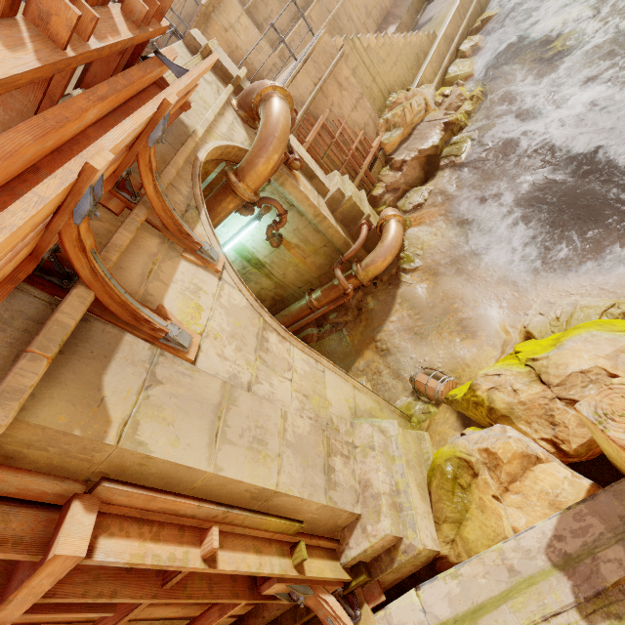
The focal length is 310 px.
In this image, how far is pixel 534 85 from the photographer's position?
31.0 feet

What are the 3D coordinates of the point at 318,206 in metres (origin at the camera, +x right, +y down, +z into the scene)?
(0.14, -2.42, 7.14)

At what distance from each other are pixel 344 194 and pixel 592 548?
23.5ft

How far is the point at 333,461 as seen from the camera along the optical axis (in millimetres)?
3094

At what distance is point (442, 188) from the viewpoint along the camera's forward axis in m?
9.12

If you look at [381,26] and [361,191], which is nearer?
[361,191]

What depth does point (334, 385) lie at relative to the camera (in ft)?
13.6

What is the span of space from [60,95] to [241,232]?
4.82 meters

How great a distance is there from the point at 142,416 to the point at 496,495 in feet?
11.3

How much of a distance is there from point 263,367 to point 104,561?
184cm

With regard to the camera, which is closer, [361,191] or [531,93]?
[361,191]

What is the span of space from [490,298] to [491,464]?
13.0 feet

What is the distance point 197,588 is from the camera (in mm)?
2301

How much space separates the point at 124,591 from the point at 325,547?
171cm

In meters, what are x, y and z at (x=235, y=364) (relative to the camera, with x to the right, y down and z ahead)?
(-0.73, 0.49, 2.96)

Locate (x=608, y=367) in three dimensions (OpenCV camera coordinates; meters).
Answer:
(3.43, 0.64, 3.62)

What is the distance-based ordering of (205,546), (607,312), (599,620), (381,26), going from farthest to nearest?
(381,26), (607,312), (599,620), (205,546)

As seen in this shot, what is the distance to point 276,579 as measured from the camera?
2477mm

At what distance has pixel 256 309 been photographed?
3.57 metres

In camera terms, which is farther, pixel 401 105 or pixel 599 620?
pixel 401 105

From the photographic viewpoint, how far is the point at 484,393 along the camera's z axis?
4.34 meters

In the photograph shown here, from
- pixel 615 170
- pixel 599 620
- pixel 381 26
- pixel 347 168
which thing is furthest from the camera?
pixel 381 26

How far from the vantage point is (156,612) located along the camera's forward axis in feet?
9.00
